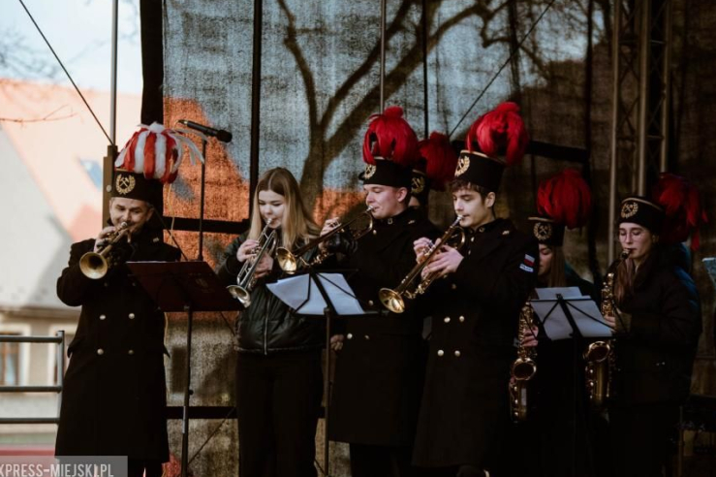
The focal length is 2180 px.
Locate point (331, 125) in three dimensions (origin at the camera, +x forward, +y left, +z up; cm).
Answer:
(1462, 18, 76)

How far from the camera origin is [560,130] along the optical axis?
54.6 ft

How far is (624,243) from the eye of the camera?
40.9 feet

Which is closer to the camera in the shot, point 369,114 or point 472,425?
point 472,425

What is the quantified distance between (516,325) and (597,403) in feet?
7.17

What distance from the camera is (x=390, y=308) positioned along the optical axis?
965 cm

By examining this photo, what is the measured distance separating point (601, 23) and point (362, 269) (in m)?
7.02

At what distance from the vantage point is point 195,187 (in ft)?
44.4

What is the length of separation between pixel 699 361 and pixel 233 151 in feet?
16.4

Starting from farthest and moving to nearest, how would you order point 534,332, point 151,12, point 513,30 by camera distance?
point 513,30, point 151,12, point 534,332

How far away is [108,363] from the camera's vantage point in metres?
10.4

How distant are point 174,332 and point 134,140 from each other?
8.06ft

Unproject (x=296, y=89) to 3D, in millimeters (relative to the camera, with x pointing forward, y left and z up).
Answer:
(14391, 403, 982)

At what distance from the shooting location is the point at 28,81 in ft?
44.9

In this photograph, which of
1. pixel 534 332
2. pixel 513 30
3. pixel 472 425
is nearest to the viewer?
pixel 472 425

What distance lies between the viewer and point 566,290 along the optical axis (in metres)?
11.0

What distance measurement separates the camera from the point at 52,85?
13753 millimetres

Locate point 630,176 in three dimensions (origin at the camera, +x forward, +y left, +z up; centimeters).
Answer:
(1729, -216, 49)

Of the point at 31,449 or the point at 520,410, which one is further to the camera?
the point at 31,449

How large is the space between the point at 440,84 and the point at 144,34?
290 cm

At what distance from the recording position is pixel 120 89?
13208 mm

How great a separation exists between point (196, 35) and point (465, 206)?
4.13 m

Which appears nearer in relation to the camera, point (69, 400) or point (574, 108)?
point (69, 400)
